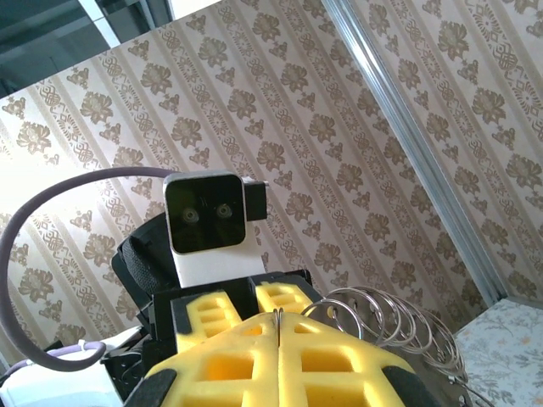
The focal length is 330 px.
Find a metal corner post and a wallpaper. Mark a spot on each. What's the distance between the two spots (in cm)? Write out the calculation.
Metal corner post: at (472, 249), depth ≈ 80.8 cm
Wallpaper: at (249, 88), depth ≈ 76.7 cm
Offset in the image plane ≈ 66.3 cm
Depth offset = 80.8 − 76.7 = 4.1 cm
Straight-line distance = √(offset in the image plane² + depth offset²) = √(66.3² + 4.1²) = 66.4 cm
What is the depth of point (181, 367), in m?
0.064
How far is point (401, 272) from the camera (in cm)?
80.6
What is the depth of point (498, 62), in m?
0.537
